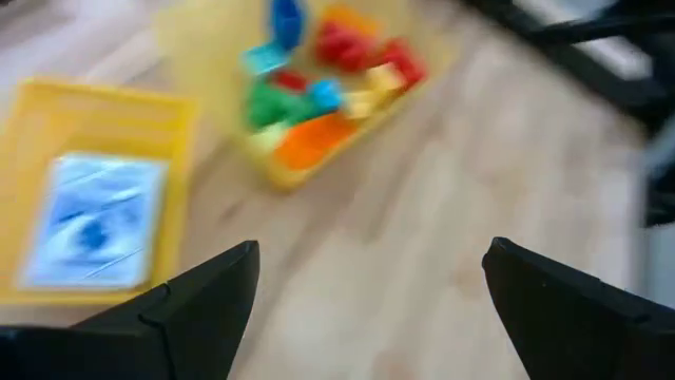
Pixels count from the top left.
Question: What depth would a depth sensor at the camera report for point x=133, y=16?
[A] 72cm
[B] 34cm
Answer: B

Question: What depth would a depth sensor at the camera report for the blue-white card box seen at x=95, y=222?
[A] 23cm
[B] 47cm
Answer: A

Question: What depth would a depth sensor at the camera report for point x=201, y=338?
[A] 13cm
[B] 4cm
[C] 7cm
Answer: C

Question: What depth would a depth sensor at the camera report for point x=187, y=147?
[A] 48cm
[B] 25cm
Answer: B

